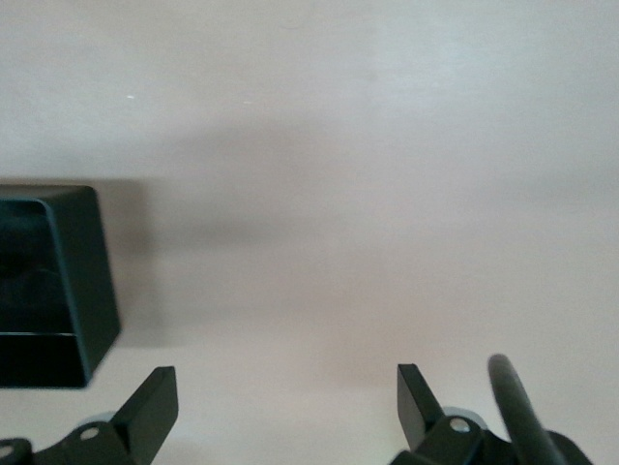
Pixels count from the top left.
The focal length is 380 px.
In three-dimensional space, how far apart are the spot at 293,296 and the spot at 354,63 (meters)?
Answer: 0.308
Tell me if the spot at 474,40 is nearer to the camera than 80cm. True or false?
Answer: True.
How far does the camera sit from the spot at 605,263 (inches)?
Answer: 19.3
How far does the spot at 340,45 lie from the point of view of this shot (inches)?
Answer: 16.4
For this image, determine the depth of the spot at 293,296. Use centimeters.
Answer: 52.3
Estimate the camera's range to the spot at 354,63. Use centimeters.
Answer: 42.3
